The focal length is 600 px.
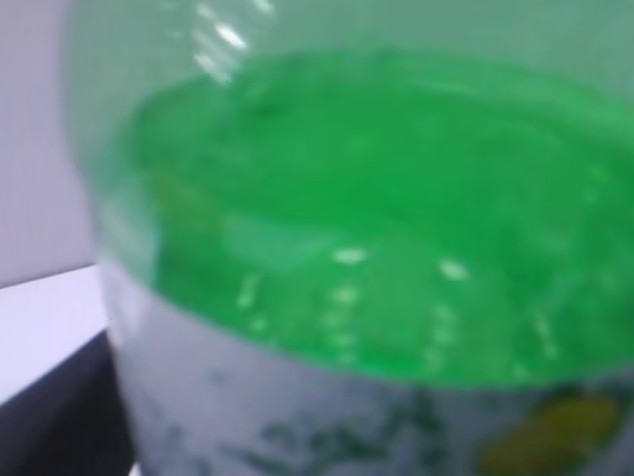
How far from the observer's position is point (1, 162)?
0.830ft

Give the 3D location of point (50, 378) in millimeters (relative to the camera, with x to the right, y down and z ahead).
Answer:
(-41, 21, 94)

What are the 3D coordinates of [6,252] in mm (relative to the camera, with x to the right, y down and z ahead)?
(-140, 6, 275)

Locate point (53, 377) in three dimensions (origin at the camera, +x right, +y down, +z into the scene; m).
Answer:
(-0.040, 0.021, 0.094)

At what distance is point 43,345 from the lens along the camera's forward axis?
0.829 ft

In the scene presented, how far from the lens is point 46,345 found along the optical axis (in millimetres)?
253

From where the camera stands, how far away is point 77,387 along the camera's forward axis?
0.299ft

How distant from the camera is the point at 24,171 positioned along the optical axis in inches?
10.22

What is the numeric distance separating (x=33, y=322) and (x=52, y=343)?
1.7 centimetres

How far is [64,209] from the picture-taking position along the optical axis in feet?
0.91

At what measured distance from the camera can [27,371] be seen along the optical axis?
9.53 inches

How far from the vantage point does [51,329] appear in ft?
0.85

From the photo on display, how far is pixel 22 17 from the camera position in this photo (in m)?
0.23
